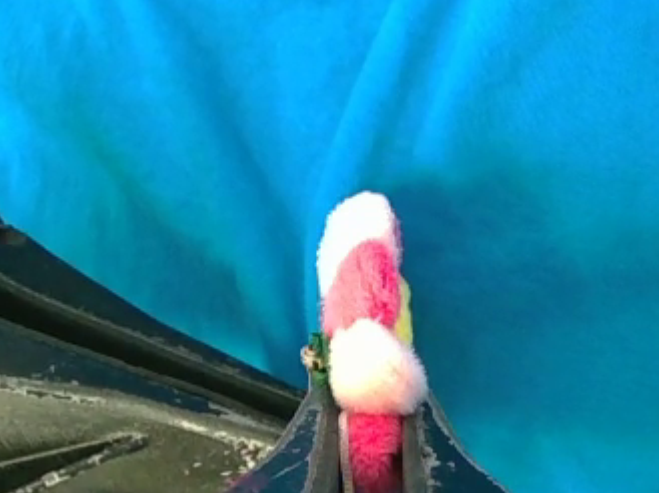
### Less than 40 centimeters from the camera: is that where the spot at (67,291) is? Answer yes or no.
yes

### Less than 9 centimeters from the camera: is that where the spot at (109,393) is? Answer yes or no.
no

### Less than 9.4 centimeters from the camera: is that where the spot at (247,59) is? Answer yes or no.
no

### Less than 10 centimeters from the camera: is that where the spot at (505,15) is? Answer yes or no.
no

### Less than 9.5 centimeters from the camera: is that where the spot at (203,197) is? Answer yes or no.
no

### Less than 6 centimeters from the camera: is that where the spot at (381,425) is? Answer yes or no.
no

